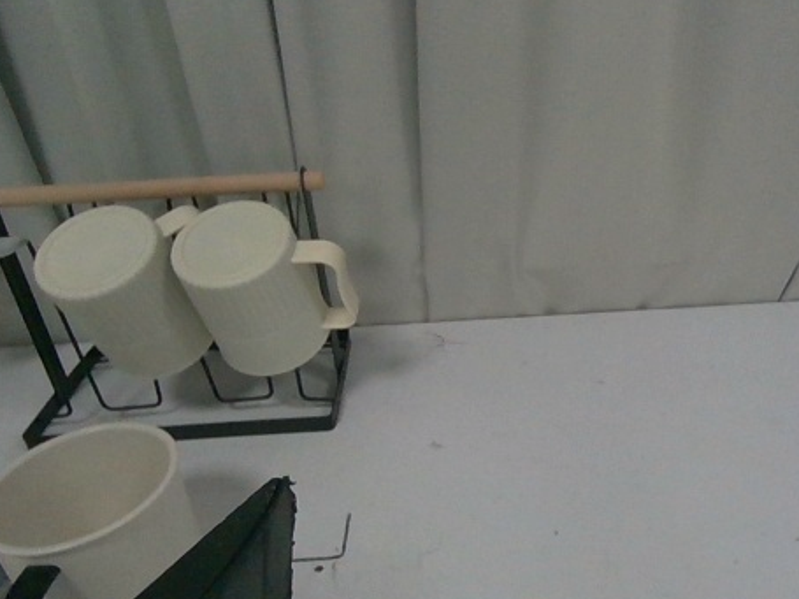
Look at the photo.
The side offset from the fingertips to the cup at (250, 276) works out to 6.1 in left.
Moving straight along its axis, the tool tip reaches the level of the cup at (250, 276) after 11.9 in.
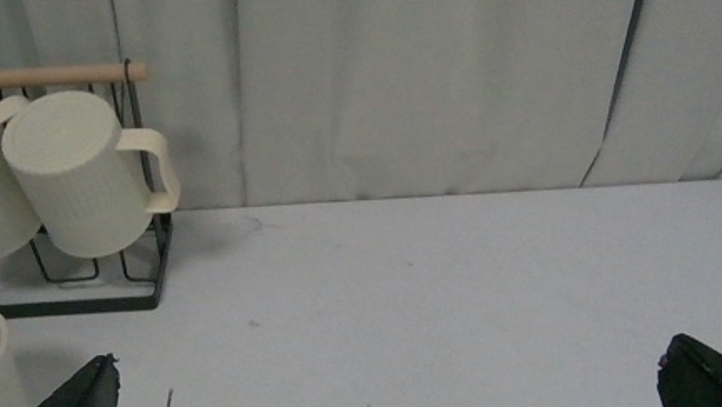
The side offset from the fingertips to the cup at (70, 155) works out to 6.3 in left.
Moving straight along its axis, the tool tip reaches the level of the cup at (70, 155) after 12.0 in.
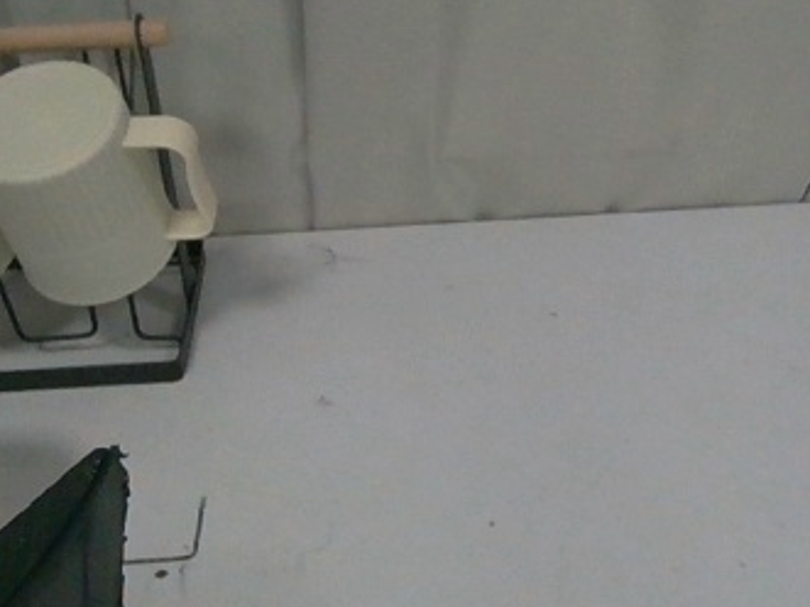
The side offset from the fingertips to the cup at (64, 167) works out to 6.1 in left.
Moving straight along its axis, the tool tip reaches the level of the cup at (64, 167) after 11.9 in.
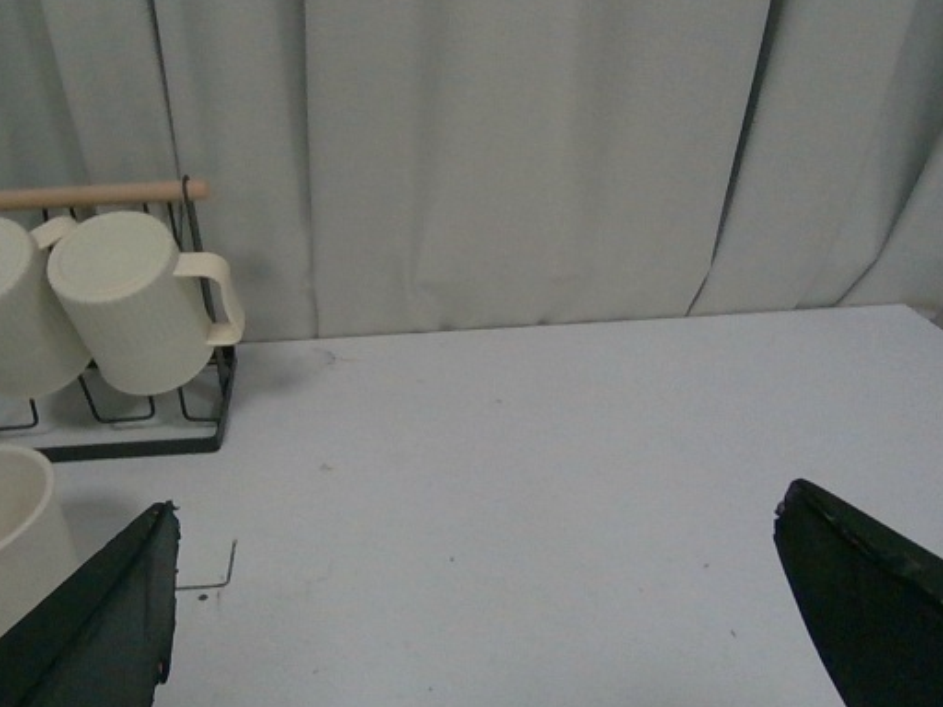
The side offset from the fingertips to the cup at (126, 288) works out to 6.2 in left.
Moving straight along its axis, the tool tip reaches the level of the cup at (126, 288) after 11.9 in.
